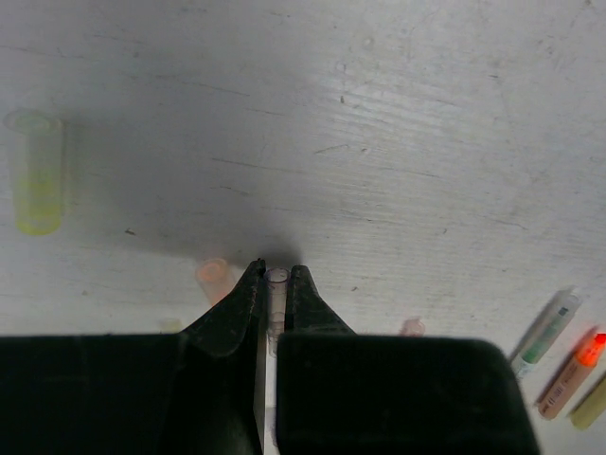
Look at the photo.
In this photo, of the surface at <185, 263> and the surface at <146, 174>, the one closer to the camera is the surface at <146, 174>.
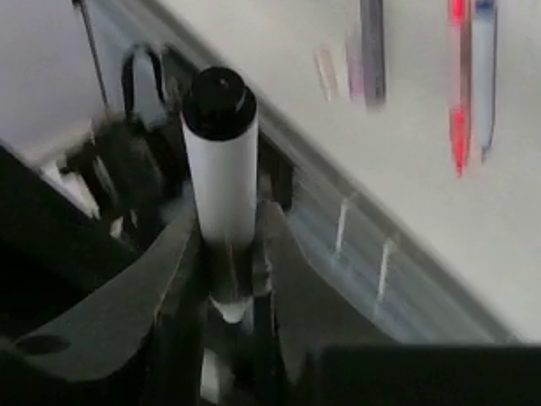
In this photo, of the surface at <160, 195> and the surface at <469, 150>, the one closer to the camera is the surface at <469, 150>.
